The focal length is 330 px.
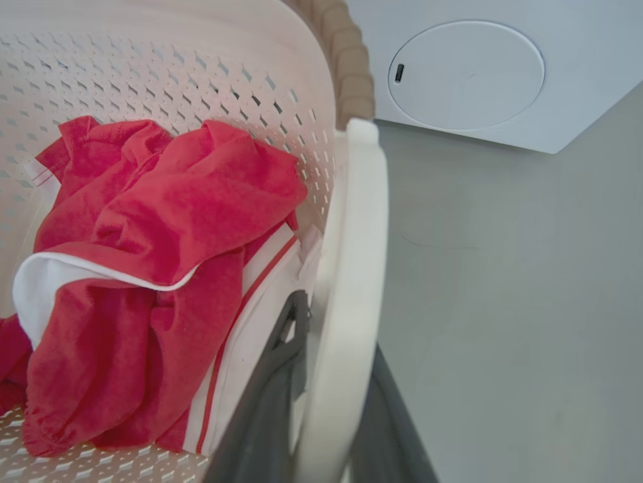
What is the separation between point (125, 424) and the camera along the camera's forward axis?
15.7 cm

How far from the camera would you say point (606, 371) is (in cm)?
19.7

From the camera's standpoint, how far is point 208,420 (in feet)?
0.54

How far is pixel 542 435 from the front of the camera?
195 mm

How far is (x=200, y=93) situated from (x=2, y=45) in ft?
0.38

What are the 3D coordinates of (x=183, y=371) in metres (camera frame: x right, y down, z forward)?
(-0.064, 0.061, 0.152)

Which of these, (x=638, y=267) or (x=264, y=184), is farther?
(x=638, y=267)

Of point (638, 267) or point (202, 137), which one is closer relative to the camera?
point (202, 137)

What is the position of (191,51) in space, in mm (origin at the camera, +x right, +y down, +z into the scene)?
(-58, -85, 144)

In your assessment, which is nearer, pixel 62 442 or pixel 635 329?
pixel 62 442

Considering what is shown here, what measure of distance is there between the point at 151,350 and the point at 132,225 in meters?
0.06

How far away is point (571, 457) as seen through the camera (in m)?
0.19

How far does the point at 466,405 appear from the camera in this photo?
203 mm

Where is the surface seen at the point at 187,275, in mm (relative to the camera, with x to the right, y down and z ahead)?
(-54, 14, 132)

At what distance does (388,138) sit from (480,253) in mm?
102

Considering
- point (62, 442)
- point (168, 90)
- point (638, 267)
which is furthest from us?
point (638, 267)

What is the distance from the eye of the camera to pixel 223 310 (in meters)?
0.15

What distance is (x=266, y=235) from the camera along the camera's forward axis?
0.16 m

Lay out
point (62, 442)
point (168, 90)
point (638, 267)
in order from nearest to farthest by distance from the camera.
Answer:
point (62, 442), point (168, 90), point (638, 267)

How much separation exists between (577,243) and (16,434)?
13.28 inches

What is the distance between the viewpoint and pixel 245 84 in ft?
0.49

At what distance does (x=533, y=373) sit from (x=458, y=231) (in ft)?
0.32

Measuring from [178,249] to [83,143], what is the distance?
13.6 cm
